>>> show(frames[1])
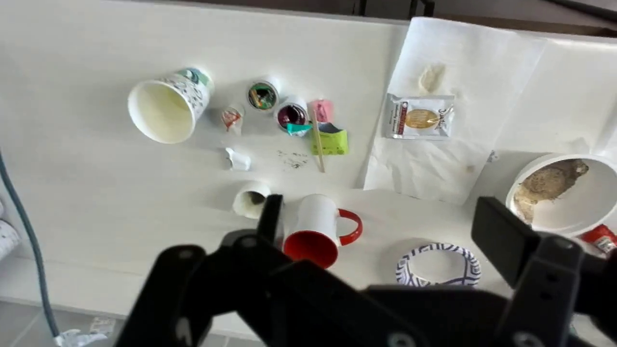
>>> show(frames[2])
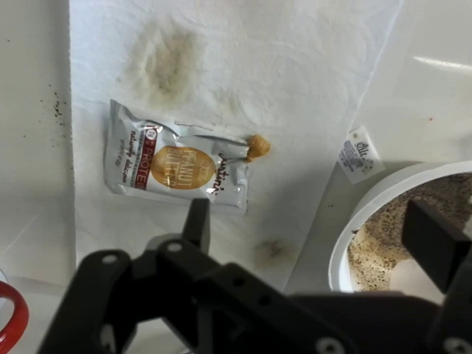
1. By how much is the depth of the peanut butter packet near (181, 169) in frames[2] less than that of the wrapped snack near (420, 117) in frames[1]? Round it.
27 centimetres
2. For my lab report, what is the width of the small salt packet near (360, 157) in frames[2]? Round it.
approximately 3 centimetres
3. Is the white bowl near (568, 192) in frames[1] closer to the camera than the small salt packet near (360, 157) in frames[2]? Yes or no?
no
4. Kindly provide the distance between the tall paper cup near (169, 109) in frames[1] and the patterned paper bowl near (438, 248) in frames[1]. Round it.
approximately 51 centimetres
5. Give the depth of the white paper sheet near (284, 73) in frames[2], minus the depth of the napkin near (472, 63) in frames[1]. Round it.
-25 centimetres
